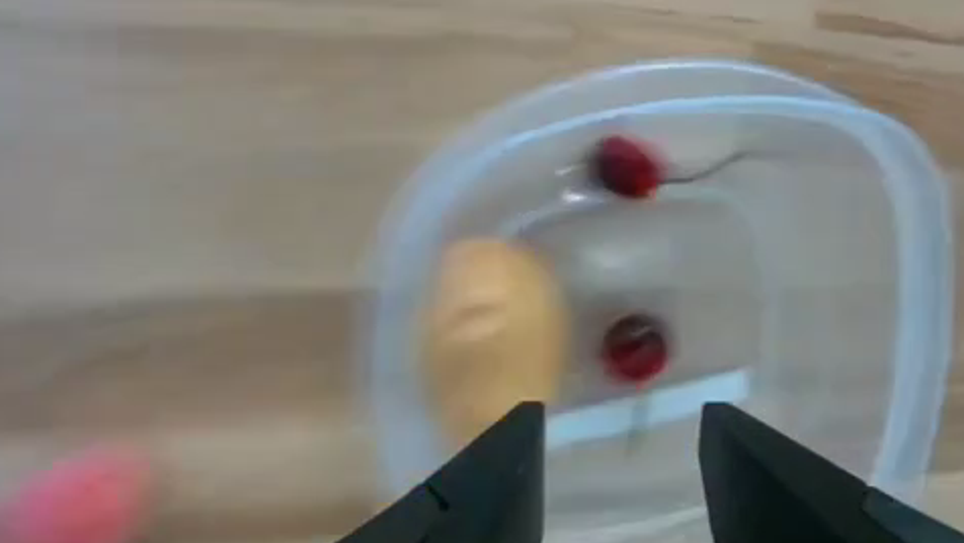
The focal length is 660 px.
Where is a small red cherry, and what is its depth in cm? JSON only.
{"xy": [622, 161], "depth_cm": 20.8}
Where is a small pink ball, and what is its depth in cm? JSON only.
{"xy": [69, 519], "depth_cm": 19.6}
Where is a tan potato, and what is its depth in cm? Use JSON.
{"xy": [497, 313], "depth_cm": 17.1}
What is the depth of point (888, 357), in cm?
26.4
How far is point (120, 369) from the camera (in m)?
0.189
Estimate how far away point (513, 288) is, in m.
0.173
